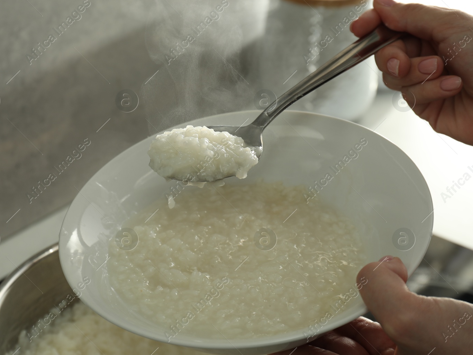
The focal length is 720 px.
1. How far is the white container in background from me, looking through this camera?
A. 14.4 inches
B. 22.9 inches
B. 22.9 inches
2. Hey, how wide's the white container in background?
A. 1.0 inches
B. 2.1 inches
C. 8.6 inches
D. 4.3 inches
D. 4.3 inches
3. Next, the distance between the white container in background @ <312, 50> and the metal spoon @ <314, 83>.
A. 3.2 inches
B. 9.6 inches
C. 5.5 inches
C. 5.5 inches
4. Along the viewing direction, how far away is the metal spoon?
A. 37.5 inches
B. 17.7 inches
B. 17.7 inches
